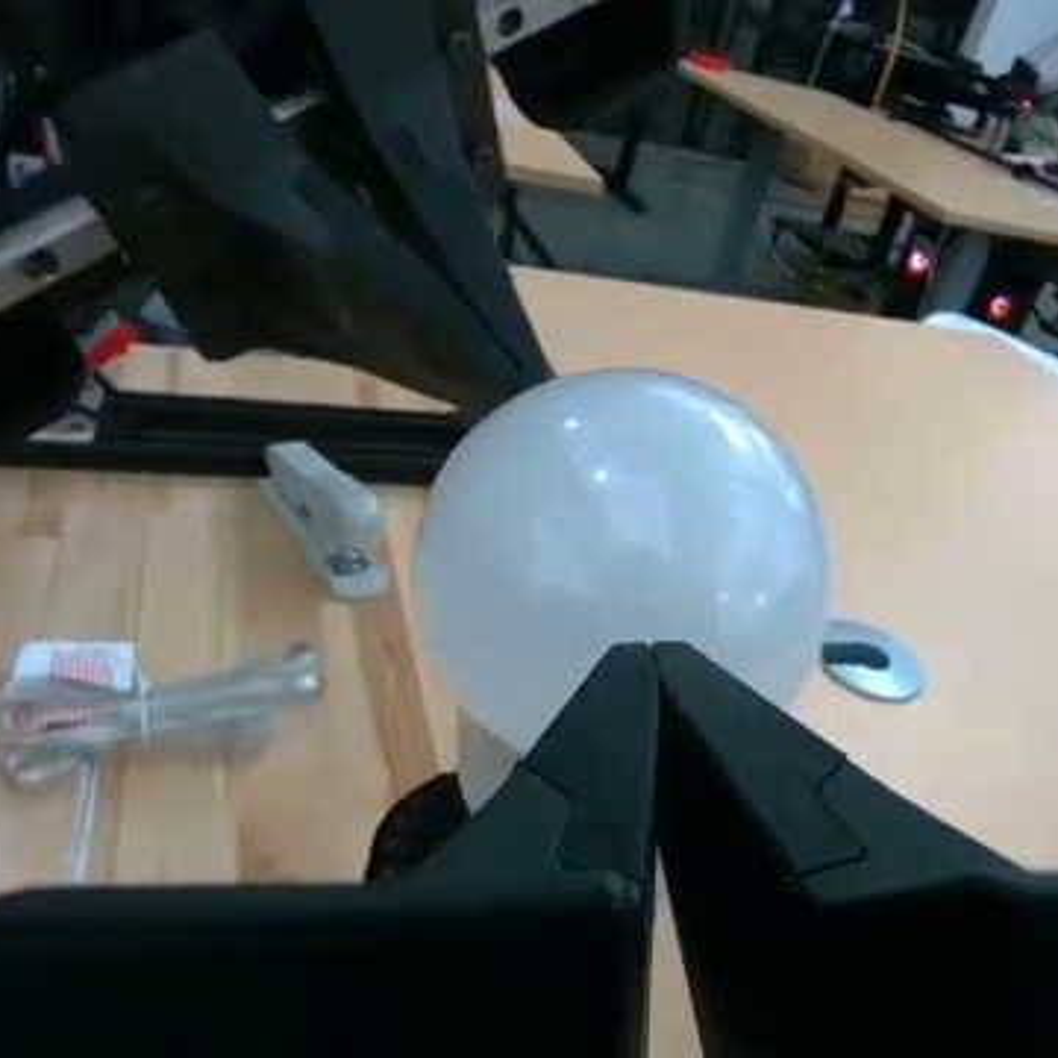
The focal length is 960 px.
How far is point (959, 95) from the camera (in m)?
3.411
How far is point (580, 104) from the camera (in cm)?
21.4
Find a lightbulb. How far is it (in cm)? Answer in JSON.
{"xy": [624, 518], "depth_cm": 13.4}
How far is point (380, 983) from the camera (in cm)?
3.5
